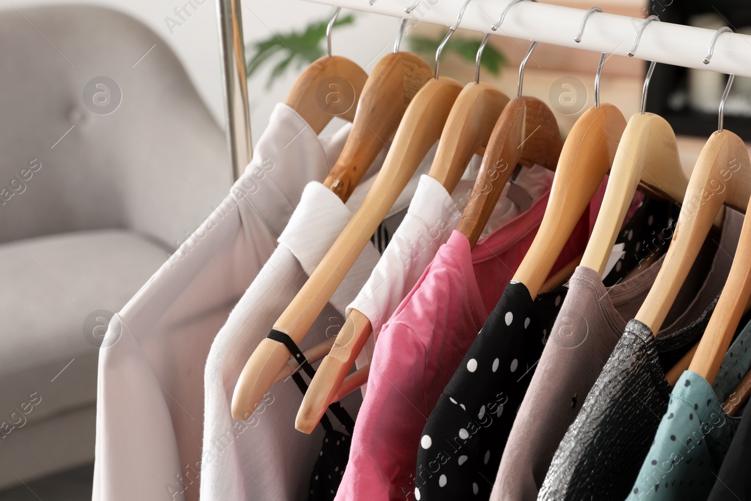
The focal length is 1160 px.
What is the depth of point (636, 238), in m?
0.834
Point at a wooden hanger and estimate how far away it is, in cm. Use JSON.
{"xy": [355, 231], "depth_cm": 76.6}
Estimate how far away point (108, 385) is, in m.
0.755
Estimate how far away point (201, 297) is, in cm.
81.3
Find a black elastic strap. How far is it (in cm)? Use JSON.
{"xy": [311, 374], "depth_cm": 78.6}
